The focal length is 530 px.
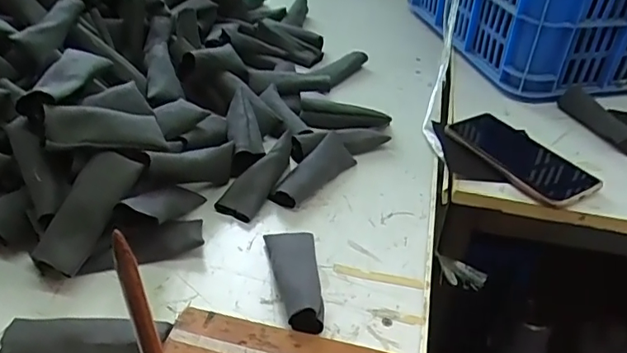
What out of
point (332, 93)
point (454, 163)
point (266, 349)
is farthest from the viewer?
point (332, 93)

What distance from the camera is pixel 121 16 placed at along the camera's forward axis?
672mm

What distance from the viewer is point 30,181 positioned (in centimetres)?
41.9

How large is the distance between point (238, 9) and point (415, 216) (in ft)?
1.639

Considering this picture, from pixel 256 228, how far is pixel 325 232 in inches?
2.54

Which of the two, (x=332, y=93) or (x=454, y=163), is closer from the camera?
(x=454, y=163)

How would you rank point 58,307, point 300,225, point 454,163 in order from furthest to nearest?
point 454,163 → point 300,225 → point 58,307

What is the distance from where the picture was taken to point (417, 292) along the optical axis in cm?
43.1

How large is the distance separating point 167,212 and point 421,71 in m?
0.450

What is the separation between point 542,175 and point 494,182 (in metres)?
0.283

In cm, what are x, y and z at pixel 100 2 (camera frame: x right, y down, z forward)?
(-26.8, -21.9, 66.1)

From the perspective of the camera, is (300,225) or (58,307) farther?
(300,225)

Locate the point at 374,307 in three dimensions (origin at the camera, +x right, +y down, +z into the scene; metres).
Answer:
(0.049, 0.104, 0.417)

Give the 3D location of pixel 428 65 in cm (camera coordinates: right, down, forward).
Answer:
(16.2, -15.7, 74.2)

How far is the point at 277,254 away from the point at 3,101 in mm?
277

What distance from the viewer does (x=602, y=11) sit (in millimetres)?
633

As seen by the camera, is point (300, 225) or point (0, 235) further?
point (300, 225)

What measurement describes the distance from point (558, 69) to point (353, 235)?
377 millimetres

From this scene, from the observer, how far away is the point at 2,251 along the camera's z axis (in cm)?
44.0

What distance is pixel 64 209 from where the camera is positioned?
0.409m

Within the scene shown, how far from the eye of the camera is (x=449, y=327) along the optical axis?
88.0cm

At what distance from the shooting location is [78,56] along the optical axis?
0.496 metres

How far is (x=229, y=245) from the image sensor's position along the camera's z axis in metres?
0.469
